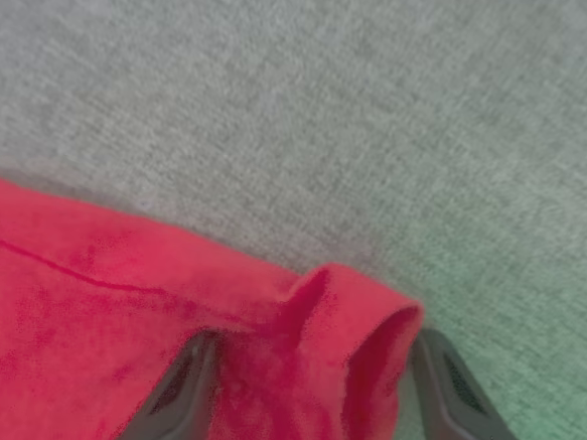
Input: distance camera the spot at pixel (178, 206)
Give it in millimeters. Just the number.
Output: 98
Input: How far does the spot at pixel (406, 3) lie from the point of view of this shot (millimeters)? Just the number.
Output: 101
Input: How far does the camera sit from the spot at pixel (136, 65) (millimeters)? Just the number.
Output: 100
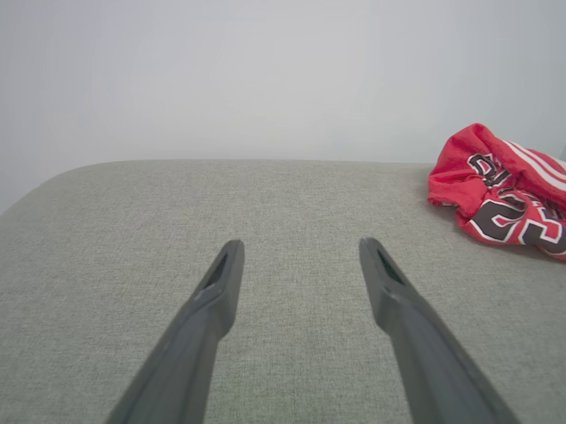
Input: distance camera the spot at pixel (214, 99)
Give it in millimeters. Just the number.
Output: 546
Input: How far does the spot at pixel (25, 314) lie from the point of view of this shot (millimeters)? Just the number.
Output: 227
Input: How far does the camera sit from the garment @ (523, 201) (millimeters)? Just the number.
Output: 250
